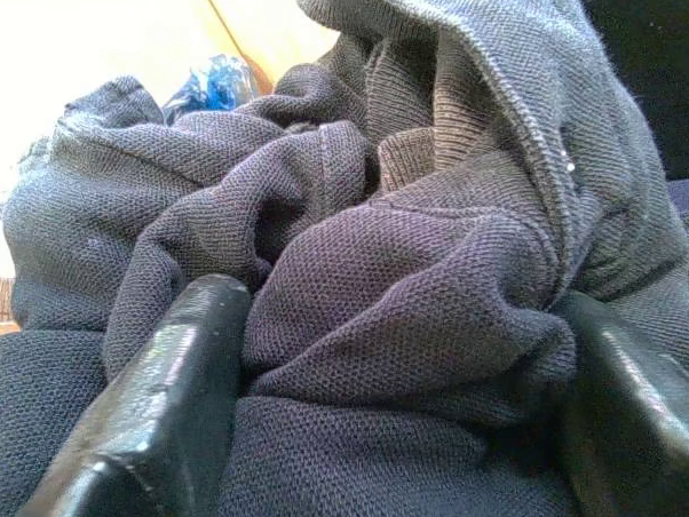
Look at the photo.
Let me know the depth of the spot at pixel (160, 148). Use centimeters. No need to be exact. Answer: 11
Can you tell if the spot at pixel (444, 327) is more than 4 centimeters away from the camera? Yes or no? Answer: yes
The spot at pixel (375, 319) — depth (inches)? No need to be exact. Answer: 3
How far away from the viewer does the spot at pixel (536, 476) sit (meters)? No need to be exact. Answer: 0.08
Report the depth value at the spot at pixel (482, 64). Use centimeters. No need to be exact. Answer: 8
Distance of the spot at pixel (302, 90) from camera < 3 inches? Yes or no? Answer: no
